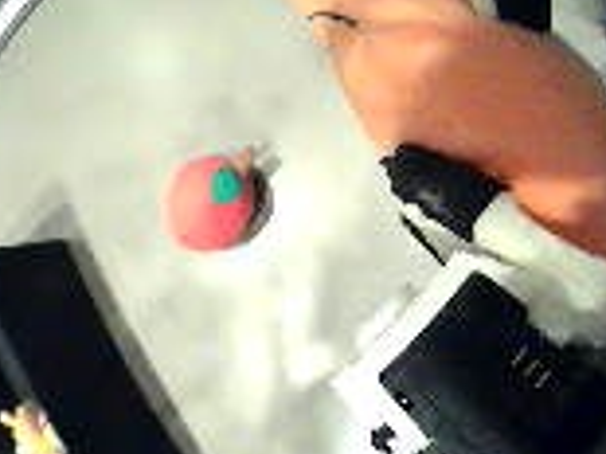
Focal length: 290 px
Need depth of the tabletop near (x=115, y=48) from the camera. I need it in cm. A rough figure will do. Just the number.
30

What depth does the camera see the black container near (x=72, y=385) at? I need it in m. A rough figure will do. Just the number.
0.22

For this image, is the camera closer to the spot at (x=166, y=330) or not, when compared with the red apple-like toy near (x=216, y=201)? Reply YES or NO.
NO

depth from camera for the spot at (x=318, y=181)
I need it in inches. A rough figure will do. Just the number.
11

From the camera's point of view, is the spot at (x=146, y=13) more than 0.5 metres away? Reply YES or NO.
NO

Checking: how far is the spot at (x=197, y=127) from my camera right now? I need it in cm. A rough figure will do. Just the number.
29

